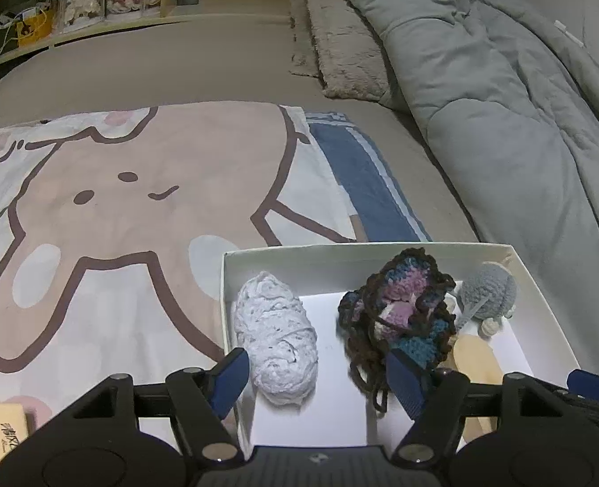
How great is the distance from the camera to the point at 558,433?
0.159ft

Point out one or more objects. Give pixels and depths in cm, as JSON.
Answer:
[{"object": "bed", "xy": [212, 59], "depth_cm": 56.7}, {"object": "white box", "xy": [528, 307], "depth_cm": 25.3}, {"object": "duvet", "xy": [519, 122], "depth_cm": 36.9}]

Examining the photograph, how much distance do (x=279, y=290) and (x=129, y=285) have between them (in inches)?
4.89

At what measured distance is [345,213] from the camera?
11.96 inches

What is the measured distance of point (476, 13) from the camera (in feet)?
1.62

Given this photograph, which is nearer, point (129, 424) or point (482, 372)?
point (129, 424)

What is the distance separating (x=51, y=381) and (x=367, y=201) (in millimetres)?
320

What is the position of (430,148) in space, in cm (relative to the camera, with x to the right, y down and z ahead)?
(19.3, -14.6, 45.9)

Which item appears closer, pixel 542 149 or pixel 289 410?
pixel 289 410

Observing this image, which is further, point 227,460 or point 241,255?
point 241,255

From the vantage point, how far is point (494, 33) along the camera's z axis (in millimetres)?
466

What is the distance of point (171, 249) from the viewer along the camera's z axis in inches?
10.28

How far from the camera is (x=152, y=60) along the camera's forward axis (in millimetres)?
536

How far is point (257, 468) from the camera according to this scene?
0.05 m

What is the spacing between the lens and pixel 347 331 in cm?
21.2

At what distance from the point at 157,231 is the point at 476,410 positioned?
0.27 metres

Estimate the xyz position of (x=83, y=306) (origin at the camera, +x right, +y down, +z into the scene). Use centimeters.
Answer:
(-16.6, 4.3, 21.2)

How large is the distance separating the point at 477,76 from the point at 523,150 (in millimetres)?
158
